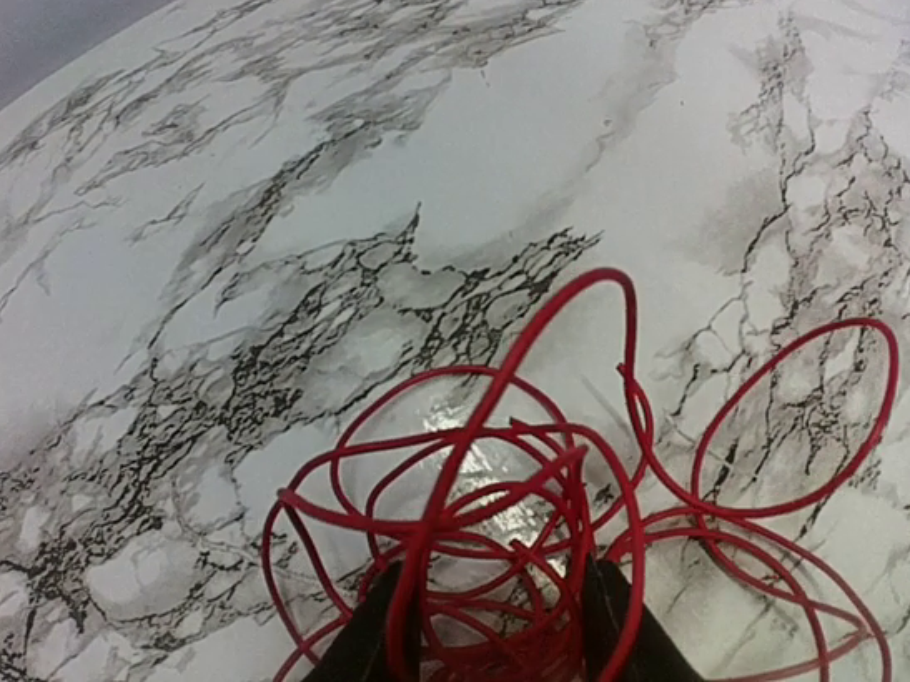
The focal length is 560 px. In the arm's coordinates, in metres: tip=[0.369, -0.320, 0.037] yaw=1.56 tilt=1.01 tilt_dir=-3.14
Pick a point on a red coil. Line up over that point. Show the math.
Red coil: pixel (543, 649)
Where the gripper would land: (505, 593)
Error right in the picture ≈ 0.008 m
Error up in the picture ≈ -0.014 m
Picture right, in the arm's axes = (cos(yaw), sin(yaw)) = (cos(1.56), sin(1.56)) = (0.011, 1.000)
Picture up, in the arm's axes = (-sin(yaw), cos(yaw)) = (-1.000, 0.011)
Move = error right × picture right + error up × picture up = 0.008 × (0.011, 1.000) + (-0.014) × (-1.000, 0.011) = (0.014, 0.008) m
New position = tip + move = (0.369, -0.320) + (0.014, 0.008) = (0.383, -0.312) m
Length of the move = √(0.014² + 0.008²) = 0.016 m
Lined up before the move (within 0.02 m)? 0.016 < 0.02, so yes
